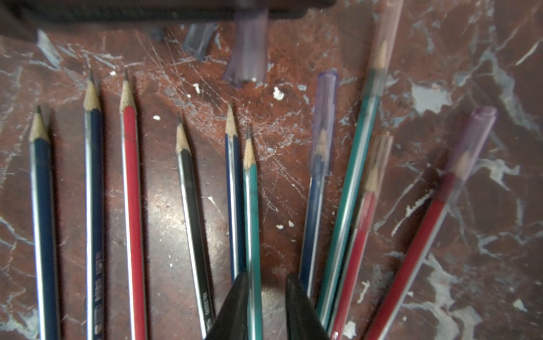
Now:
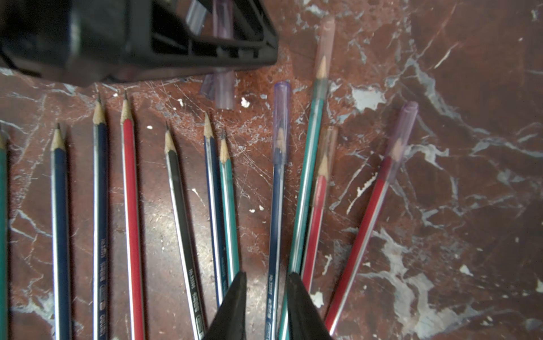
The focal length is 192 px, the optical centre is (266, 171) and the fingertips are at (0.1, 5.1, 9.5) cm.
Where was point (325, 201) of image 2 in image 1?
[372, 222]
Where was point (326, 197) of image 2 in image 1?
[373, 218]
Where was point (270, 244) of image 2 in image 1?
[300, 267]
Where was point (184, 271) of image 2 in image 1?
[196, 292]
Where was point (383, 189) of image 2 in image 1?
[442, 212]
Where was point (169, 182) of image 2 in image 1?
[181, 189]
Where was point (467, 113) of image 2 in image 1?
out of view
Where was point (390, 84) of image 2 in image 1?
[459, 82]
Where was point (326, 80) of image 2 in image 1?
[386, 73]
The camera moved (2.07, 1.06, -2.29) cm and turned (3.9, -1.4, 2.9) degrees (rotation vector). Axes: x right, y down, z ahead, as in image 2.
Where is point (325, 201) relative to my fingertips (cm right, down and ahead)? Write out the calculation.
Match in image 1: (372, 222)
Lens distortion: small
Without the rotation = (372, 222) rotated by (-3.9, 1.4, -2.9) degrees = (383, 231)
Disparity in x = 383 - 325 = 58 px
Pixels from centre = 383 - 266 = 117 px
Depth = (focal length × move right - pixels from centre × move ahead) / disparity = (192 × 2.07 - 117 × (-2.29)) / 58 = (397.44 - (-267.93)) / 58 = 665.37 / 58 = 11.5 cm
Right of the camera = (x - centre x) × depth / focal length = (325 - 266) × 11.5 / 192 = 3.5 cm
Down from the camera = (y - centre y) × depth / focal length = (201 - 171) × 11.5 / 192 = 1.8 cm
From the fingertips = (right, down, depth) - fingertips = (3.5, 1.8, 11.5) - (0.1, 5.1, 9.5) = (3.4, -3.3, 2.0) cm
Between the fingers? no
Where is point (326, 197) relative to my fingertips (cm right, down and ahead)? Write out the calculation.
Match in image 1: (373, 218)
Lens distortion: small
Without the rotation = (373, 218) rotated by (-3.9, 1.4, -2.9) degrees = (384, 227)
Disparity in x = 384 - 326 = 58 px
Pixels from centre = 384 - 266 = 118 px
Depth = (focal length × move right - pixels from centre × move ahead) / disparity = (192 × 2.07 - 118 × (-2.29)) / 58 = (397.44 - (-270.22)) / 58 = 667.66 / 58 = 11.5 cm
Right of the camera = (x - centre x) × depth / focal length = (326 - 266) × 11.5 / 192 = 3.6 cm
Down from the camera = (y - centre y) × depth / focal length = (197 - 171) × 11.5 / 192 = 1.6 cm
From the fingertips = (right, down, depth) - fingertips = (3.6, 1.6, 11.5) - (0.1, 5.1, 9.5) = (3.5, -3.5, 2.0) cm
Between the fingers? no
